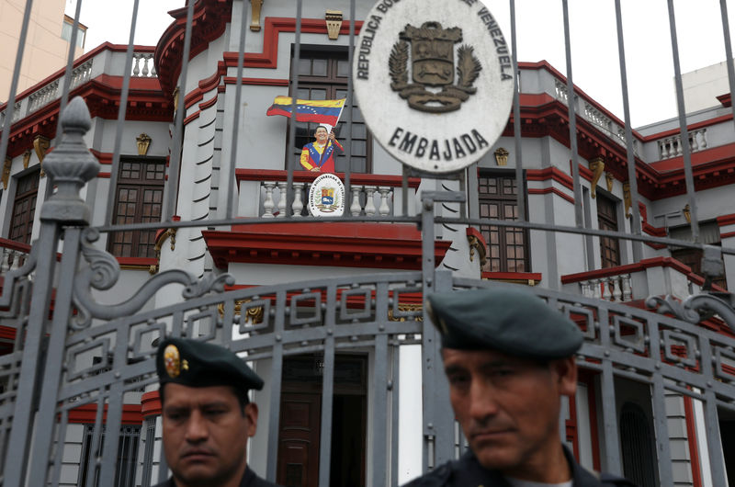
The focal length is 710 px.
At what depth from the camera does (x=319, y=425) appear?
1073cm

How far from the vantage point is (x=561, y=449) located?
7.16 feet

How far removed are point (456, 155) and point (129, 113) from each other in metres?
14.1

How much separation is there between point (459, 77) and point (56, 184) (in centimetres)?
213

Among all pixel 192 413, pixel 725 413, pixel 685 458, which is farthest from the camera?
pixel 725 413

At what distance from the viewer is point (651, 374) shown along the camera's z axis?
3510mm

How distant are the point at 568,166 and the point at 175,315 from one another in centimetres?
1382

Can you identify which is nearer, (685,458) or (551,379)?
(551,379)

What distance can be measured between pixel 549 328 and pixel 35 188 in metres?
16.5

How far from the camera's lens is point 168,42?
14.3 metres

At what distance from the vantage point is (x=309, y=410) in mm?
10930

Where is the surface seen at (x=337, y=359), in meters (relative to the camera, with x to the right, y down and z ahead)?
(-0.46, 1.78, 10.95)

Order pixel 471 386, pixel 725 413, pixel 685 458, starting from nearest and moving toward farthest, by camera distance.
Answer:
pixel 471 386, pixel 685 458, pixel 725 413

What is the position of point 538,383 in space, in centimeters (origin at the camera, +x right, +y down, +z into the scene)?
(49, 40, 202)

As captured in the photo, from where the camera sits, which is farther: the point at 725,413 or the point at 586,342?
the point at 725,413

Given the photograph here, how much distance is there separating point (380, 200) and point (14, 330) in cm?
737

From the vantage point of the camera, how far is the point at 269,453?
3.16 meters

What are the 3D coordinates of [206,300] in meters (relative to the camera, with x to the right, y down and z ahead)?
(-0.78, 0.27, 3.44)

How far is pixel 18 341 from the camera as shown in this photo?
3.39m

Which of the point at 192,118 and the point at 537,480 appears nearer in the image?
the point at 537,480

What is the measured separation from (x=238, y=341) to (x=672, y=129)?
18372 mm

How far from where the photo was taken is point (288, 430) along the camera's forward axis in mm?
10711

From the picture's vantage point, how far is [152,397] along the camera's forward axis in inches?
478
